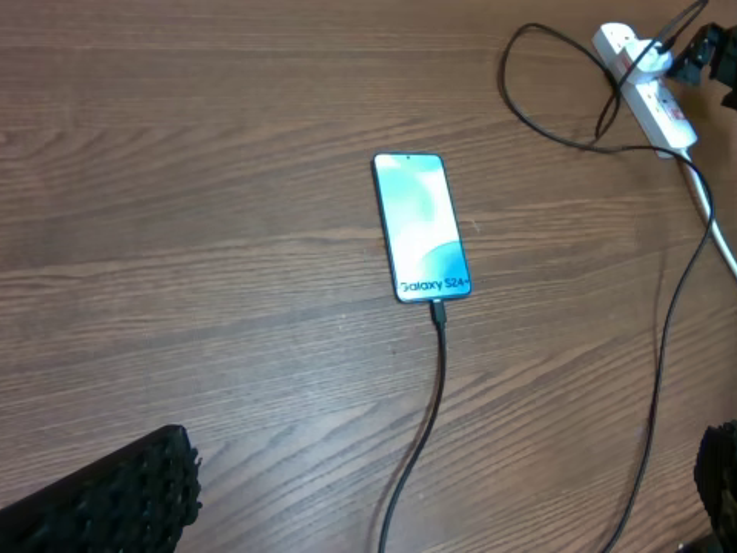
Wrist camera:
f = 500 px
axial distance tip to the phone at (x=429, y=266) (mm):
362
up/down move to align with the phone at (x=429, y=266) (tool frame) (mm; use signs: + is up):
-128
